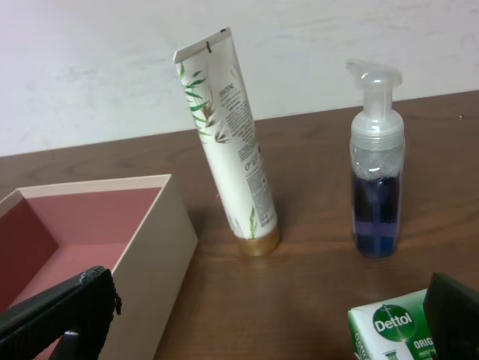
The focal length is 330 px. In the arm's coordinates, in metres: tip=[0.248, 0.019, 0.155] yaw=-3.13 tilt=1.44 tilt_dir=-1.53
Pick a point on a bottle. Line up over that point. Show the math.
Bottle: pixel (378, 145)
Going straight down, the gripper lands: below the picture
Error right in the picture ≈ 0.077 m
Error up in the picture ≈ 0.166 m
Picture right, in the arm's axes = (cos(yaw), sin(yaw)) = (cos(-3.13), sin(-3.13)) = (-1.000, -0.012)
Picture up, in the arm's axes = (-sin(yaw), cos(yaw)) = (0.012, -1.000)
Move = error right * picture right + error up * picture up = 0.077 * (-1.000, -0.012) + 0.166 * (0.012, -1.000) = (-0.075, -0.167) m
Target = tip + move = (0.248, 0.019) + (-0.075, -0.167) = (0.173, -0.148) m
Length of the move = sqrt((-0.075)^2 + (-0.167)^2) = 0.183 m
Lined up before the move (within 0.02 m)? 0.183 >= 0.02, so no
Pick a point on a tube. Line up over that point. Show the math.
Tube: pixel (207, 65)
Going straight down, the gripper lands: below the picture
Error right in the picture ≈ -0.039 m
Error up in the picture ≈ 0.183 m
Picture right, in the arm's axes = (cos(yaw), sin(yaw)) = (cos(-3.13), sin(-3.13)) = (-1.000, -0.012)
Picture up, in the arm's axes = (-sin(yaw), cos(yaw)) = (0.012, -1.000)
Move = error right * picture right + error up * picture up = -0.039 * (-1.000, -0.012) + 0.183 * (0.012, -1.000) = (0.041, -0.183) m
Target = tip + move = (0.248, 0.019) + (0.041, -0.183) = (0.289, -0.164) m
Length of the move = sqrt(0.041^2 + (-0.183)^2) = 0.188 m
Lined up before the move (within 0.02 m)? 0.188 >= 0.02, so no
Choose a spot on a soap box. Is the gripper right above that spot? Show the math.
Soap box: pixel (63, 228)
Going straight down, the gripper lands: below the picture
Error right in the picture ≈ -0.277 m
Error up in the picture ≈ 0.229 m
Picture right, in the arm's axes = (cos(yaw), sin(yaw)) = (cos(-3.13), sin(-3.13)) = (-1.000, -0.012)
Picture up, in the arm's axes = (-sin(yaw), cos(yaw)) = (0.012, -1.000)
Move = error right * picture right + error up * picture up = -0.277 * (-1.000, -0.012) + 0.229 * (0.012, -1.000) = (0.280, -0.226) m
Target = tip + move = (0.248, 0.019) + (0.280, -0.226) = (0.528, -0.207) m
Length of the move = sqrt(0.280^2 + (-0.226)^2) = 0.360 m
Lined up (within 0.02 m)? 0.360 >= 0.02, so no
